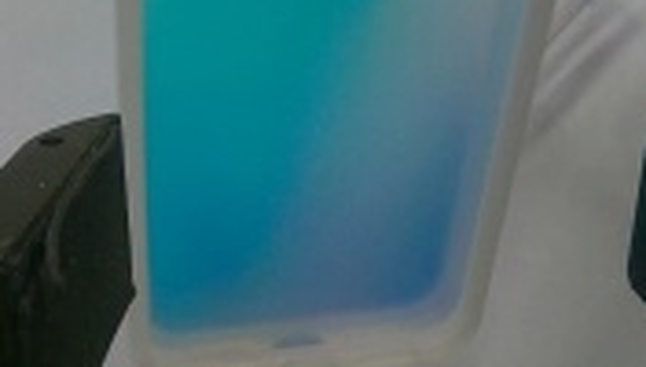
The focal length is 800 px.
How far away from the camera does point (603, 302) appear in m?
0.253

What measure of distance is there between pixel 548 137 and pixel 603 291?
59 millimetres

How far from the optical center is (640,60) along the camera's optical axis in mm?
328

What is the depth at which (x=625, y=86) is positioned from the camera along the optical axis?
1.033 feet

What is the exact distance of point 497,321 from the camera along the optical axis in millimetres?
234

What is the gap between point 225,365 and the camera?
7.46 inches

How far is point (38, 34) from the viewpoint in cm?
22.9

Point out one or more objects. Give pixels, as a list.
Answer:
- blue phone case [332, 31]

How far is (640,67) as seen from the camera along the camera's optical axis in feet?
1.066

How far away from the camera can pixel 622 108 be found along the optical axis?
0.307 metres

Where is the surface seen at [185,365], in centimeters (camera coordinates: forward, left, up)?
(18.6, 3.2, -4.2)

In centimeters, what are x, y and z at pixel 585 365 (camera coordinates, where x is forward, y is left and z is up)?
(23.7, -7.7, -5.3)
